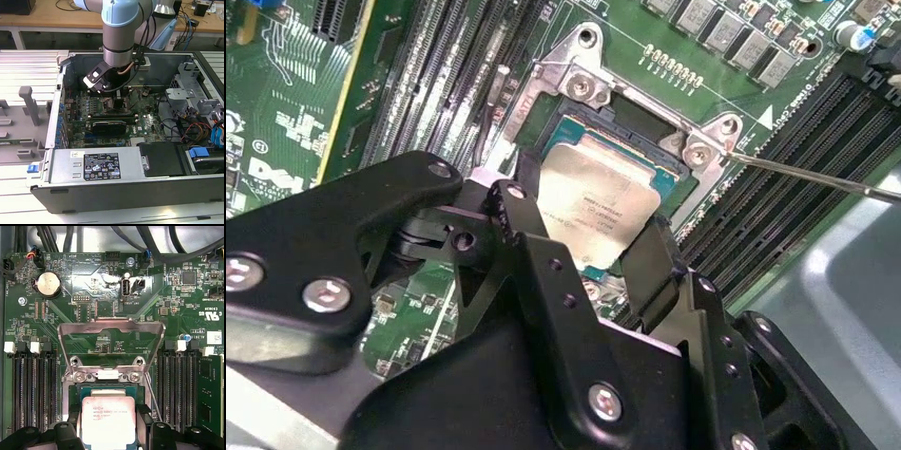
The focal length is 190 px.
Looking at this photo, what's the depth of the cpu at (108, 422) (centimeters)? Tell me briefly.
Estimated at 14.2 cm.
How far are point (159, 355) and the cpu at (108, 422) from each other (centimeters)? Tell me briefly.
About 7.0 cm, straight-line.
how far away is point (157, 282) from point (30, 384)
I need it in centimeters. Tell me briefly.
Around 14.3 cm, point to point.
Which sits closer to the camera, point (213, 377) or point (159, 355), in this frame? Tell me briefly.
Point (213, 377) is in front.
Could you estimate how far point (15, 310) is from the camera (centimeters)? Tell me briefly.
Somewhere near 15.7 cm.
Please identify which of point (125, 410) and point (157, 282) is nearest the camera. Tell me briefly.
That's point (125, 410).
